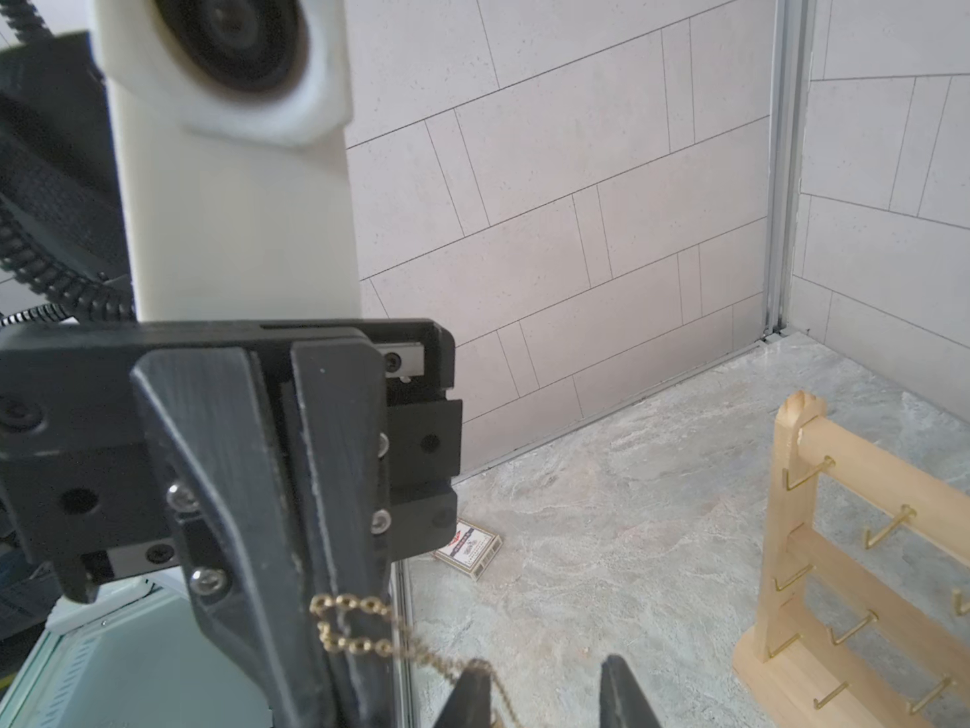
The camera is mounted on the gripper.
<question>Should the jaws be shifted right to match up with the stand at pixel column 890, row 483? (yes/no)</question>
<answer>Yes.</answer>
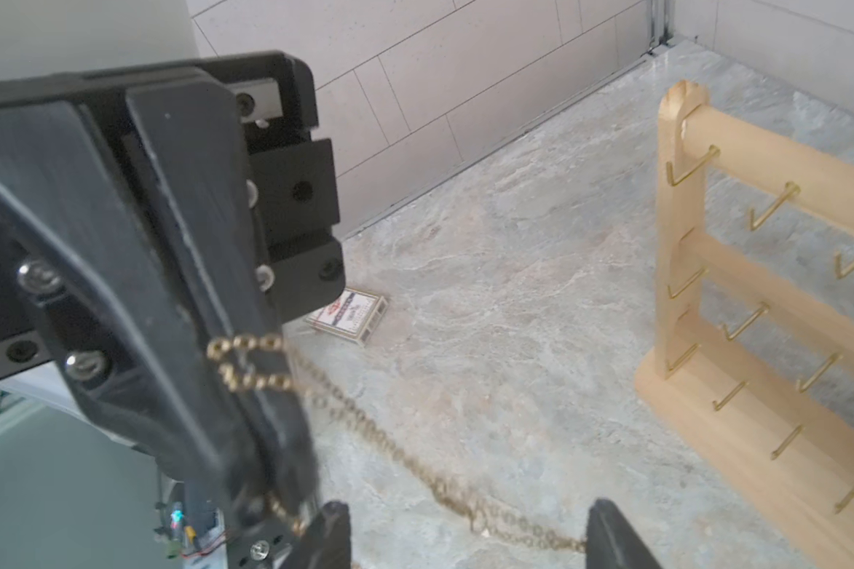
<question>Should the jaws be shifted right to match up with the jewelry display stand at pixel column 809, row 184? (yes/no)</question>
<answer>Yes.</answer>
